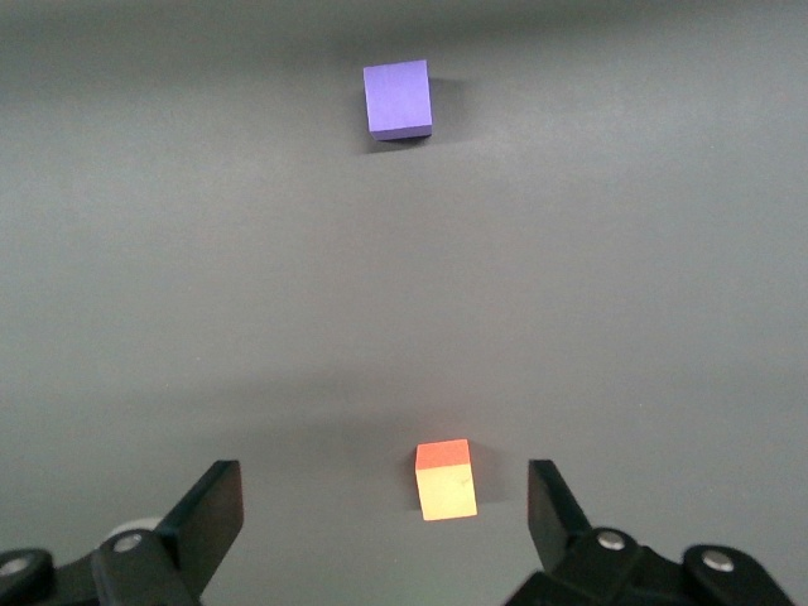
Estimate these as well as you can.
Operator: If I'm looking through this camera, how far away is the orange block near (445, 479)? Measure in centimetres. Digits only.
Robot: 53.3
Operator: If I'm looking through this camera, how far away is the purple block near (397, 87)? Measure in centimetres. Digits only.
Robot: 46.3
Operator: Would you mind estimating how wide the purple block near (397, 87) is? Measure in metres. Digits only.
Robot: 0.060
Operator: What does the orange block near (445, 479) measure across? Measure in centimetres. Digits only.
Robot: 5.9
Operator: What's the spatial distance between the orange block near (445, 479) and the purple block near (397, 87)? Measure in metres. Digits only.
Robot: 0.406
